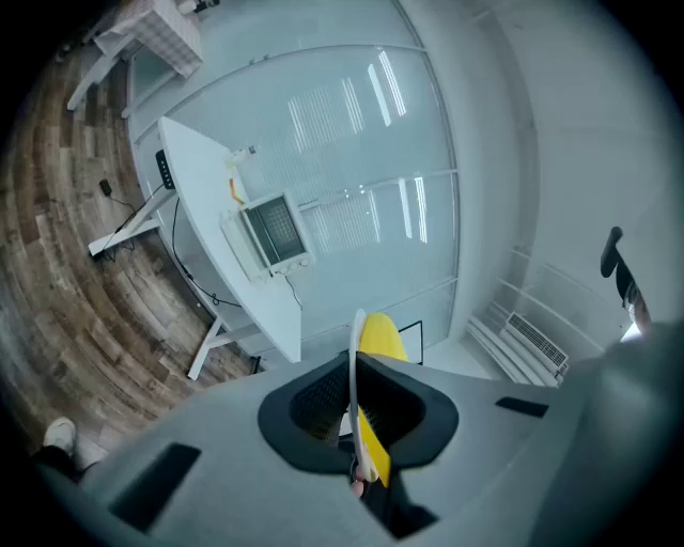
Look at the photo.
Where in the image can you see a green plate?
No green plate in view, so I can't say.

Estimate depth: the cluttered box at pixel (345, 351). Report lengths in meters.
I don't see a cluttered box.

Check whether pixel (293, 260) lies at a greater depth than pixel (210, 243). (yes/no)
yes

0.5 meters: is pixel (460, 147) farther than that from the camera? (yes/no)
yes

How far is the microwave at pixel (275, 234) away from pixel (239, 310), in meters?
I'd say 0.862 meters.

